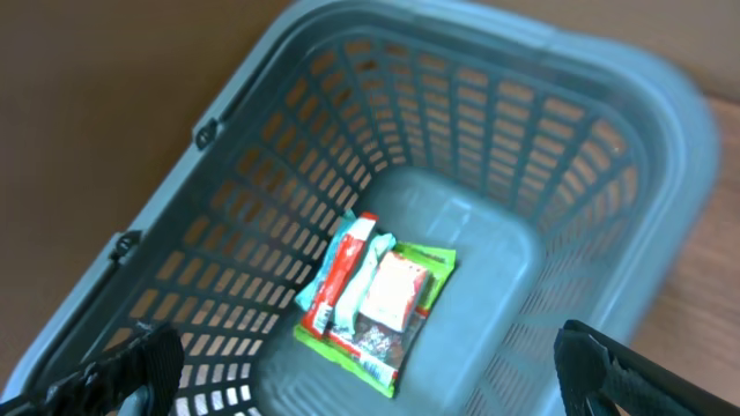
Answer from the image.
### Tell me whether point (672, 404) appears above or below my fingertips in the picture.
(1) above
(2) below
(2)

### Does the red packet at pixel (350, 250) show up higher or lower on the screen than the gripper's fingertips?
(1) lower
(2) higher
(2)

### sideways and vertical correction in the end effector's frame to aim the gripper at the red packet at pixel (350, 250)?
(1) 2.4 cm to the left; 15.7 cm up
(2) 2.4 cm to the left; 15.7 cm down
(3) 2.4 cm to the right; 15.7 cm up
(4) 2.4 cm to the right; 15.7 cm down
(2)

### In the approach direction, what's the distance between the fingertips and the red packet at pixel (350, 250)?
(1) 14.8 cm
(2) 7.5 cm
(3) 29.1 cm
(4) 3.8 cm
(3)

